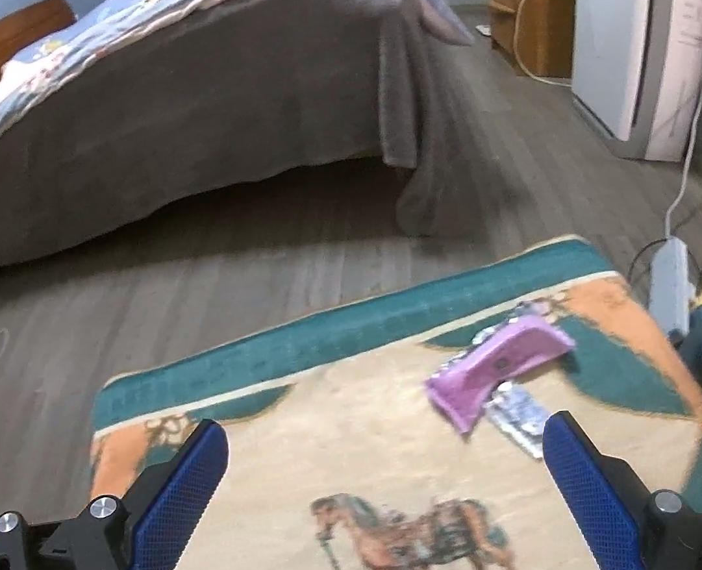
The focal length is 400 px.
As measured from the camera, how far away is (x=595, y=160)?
2.767ft

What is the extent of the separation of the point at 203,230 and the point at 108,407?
0.634 meters

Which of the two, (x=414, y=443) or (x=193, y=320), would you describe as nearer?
(x=414, y=443)

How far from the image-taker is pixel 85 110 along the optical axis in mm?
646

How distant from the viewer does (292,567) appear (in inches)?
8.36

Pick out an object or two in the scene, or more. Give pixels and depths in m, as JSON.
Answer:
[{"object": "power strip", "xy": [667, 277], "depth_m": 0.505}, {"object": "silver foil wrapper", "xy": [517, 422], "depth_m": 0.243}, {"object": "bed", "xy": [178, 95], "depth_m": 0.630}, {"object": "white air purifier", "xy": [639, 49], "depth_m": 0.620}, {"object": "pink wrapper", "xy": [494, 368], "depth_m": 0.266}, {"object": "horse-print cushion", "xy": [321, 453], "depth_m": 0.266}]

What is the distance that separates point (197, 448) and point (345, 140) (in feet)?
2.104

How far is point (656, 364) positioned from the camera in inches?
9.52

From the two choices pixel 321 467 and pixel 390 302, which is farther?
pixel 390 302

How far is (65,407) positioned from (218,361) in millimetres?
579

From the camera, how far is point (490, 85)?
4.077 feet

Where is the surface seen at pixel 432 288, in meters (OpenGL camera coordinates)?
(0.068, -0.003, -0.330)

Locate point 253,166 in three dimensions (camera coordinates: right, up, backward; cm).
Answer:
(-18.6, 22.5, -72.0)

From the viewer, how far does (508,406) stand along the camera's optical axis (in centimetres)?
25.0

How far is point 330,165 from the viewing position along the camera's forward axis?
979mm

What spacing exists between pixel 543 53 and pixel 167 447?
5.355 feet

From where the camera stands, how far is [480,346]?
10.63 inches

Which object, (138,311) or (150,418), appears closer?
(150,418)
